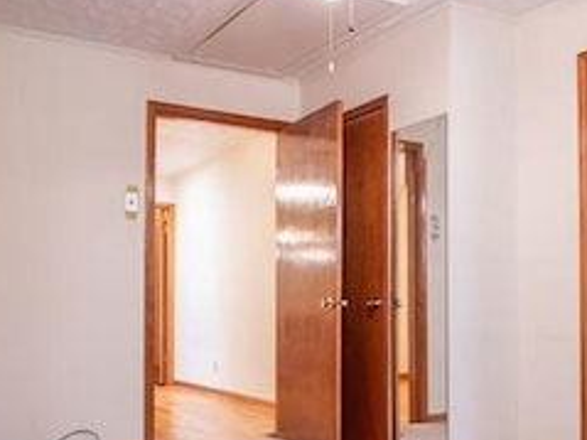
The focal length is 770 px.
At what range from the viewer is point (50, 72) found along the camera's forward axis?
15.6 feet

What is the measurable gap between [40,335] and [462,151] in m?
2.57

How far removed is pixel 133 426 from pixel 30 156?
5.42 ft

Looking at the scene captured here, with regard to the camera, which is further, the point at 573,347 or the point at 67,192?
the point at 67,192

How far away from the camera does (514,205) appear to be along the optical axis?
4071 millimetres

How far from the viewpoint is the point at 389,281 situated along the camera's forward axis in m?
4.23

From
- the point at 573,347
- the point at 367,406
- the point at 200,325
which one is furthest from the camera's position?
the point at 200,325

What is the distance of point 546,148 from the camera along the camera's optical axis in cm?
394

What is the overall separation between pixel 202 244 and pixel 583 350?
5.18 metres

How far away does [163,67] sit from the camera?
16.6ft

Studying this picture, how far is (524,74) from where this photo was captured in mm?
4110

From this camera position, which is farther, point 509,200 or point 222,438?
point 222,438

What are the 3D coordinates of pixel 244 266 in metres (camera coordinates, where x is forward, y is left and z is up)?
(7.11, 0.41, -0.44)

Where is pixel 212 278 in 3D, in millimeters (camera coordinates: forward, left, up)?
(7875, 770, -612)

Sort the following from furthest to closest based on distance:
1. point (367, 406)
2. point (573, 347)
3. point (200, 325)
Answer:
point (200, 325) → point (367, 406) → point (573, 347)

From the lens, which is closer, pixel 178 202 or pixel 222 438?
pixel 222 438

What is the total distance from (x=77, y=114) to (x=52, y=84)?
0.20 m

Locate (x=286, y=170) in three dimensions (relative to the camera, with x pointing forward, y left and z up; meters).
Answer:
(5.21, 0.02, 0.31)

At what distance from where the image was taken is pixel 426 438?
162 inches

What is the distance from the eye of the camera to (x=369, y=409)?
172 inches

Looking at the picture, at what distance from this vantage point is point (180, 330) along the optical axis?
877cm

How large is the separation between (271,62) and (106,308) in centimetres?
183

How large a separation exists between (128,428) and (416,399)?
1.70 metres
